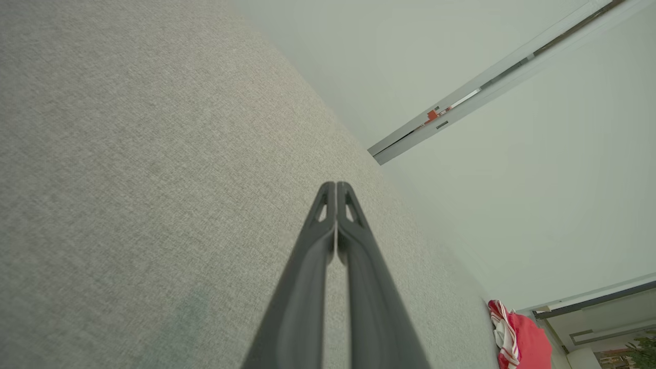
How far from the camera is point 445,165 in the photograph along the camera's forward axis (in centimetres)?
79.5

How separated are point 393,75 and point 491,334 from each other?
64.2 centimetres

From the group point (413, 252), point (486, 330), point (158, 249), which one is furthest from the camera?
point (486, 330)

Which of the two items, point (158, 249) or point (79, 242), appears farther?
point (158, 249)

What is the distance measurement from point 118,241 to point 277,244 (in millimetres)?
105

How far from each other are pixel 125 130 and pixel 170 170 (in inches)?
1.50

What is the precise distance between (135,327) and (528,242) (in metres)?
1.147

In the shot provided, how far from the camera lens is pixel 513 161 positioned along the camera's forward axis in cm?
74.2

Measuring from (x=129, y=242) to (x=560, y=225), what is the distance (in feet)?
3.757

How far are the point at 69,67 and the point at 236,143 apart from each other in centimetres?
12.0

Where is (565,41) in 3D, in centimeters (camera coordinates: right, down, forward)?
(53.6, -30.6, 53.3)

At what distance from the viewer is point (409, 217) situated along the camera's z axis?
0.452 metres

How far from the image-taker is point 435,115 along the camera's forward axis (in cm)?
71.5

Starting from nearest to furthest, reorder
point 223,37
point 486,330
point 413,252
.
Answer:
point 223,37 < point 413,252 < point 486,330

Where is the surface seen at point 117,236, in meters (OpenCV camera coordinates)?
(-0.116, 0.033, 0.133)

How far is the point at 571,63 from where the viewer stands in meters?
0.566

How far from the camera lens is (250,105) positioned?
269 millimetres

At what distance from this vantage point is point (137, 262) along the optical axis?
0.135 meters

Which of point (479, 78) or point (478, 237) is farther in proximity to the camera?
point (478, 237)

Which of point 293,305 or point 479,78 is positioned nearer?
point 293,305

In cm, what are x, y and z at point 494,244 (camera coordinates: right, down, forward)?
(63.3, 25.9, 92.8)

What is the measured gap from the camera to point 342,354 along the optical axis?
0.202 meters

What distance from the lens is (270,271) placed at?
0.620ft
